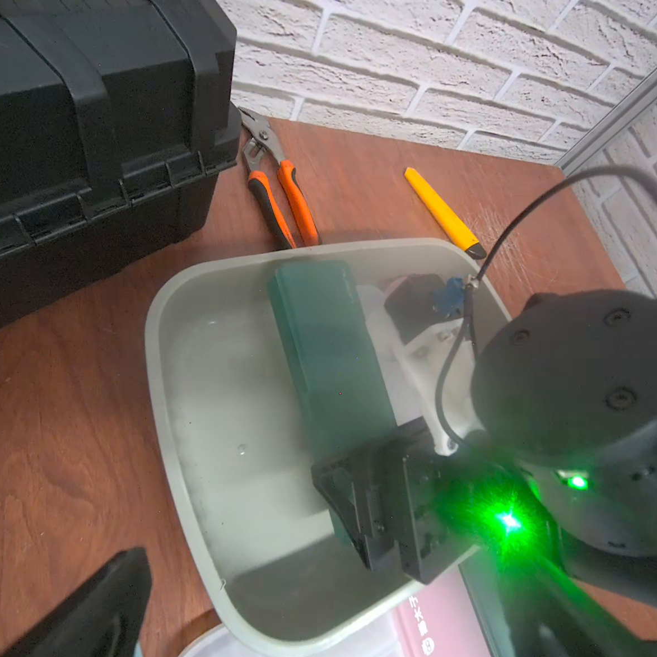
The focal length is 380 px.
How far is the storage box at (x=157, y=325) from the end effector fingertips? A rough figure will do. 21cm
